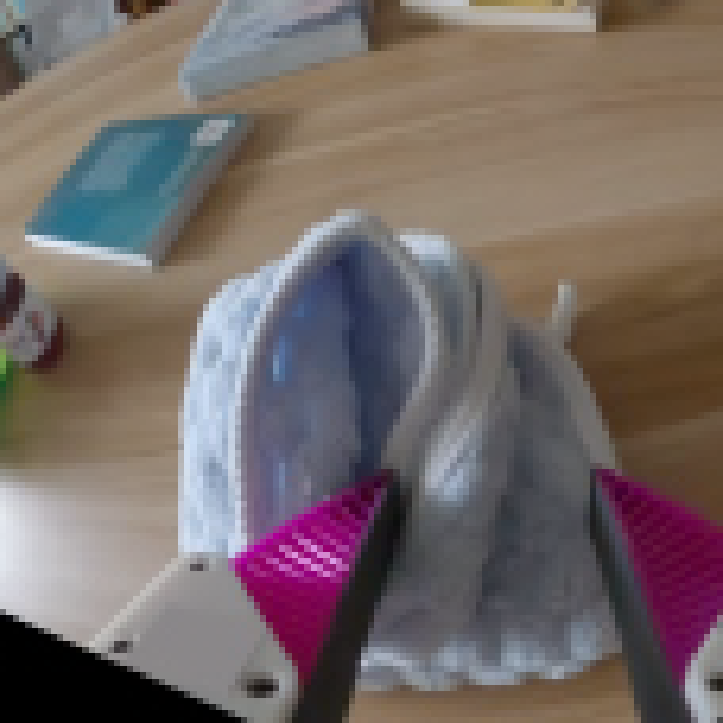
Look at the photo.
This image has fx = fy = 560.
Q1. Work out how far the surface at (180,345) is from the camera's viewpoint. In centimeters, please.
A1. 36.9 cm

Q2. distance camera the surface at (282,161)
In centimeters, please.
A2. 44.0 cm

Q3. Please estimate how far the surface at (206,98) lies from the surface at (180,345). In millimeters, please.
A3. 321 mm

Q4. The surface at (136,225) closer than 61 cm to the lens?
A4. Yes

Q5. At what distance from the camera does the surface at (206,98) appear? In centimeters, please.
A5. 54.1 cm

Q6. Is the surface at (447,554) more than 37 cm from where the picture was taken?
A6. No

